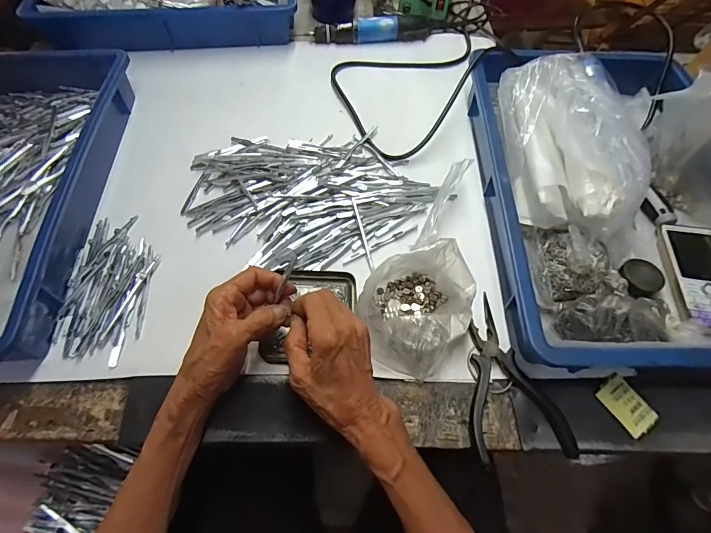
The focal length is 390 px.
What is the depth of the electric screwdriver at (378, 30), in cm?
67.6
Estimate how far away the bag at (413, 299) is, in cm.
38.5
